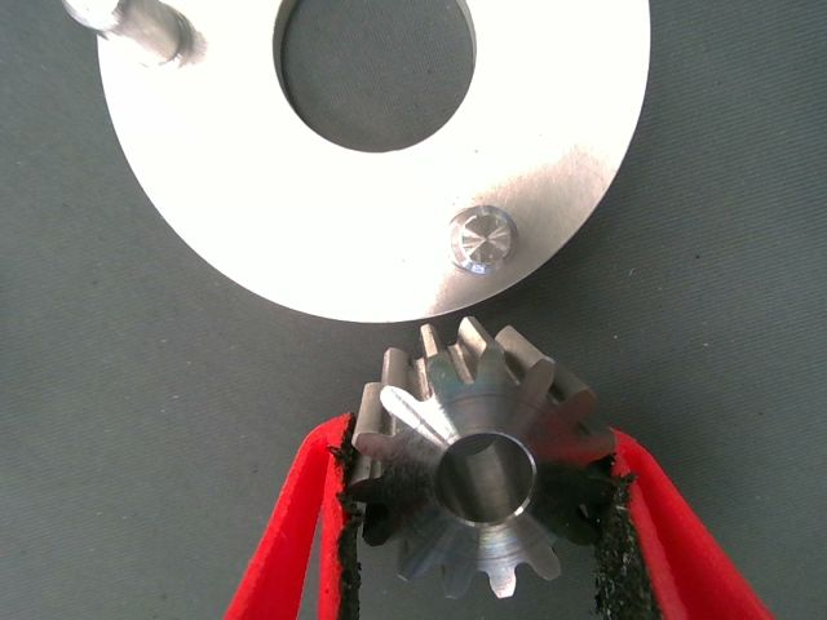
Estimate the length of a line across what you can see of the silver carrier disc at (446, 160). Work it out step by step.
Physical span ≈ 12.4 cm
Endpoints: (129, 160), (620, 160)
Apparent span = 620 - 129 = 491 px
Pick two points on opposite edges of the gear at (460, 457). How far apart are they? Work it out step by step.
Physical span ≈ 3.9 cm
Endpoints: (359, 457), (602, 457)
Apparent span = 602 - 359 = 243 px
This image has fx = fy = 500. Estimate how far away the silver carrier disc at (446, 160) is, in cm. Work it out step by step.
Depth = focal length × physical span / apparent span = 500 × 12.4 / 491 = 12.6 cm
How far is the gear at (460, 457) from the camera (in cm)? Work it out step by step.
Depth = focal length × physical span / apparent span = 500 × 3.9 / 243 = 8.0 cm
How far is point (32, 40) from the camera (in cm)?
12.8
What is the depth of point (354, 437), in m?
0.081
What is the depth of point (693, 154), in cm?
13.3
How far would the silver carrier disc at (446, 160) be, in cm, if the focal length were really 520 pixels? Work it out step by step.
Depth = focal length × physical span / apparent span = 520 × 12.4 / 491 = 13.1 cm
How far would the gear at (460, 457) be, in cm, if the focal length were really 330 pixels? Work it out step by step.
Depth = focal length × physical span / apparent span = 330 × 3.9 / 243 = 5.3 cm
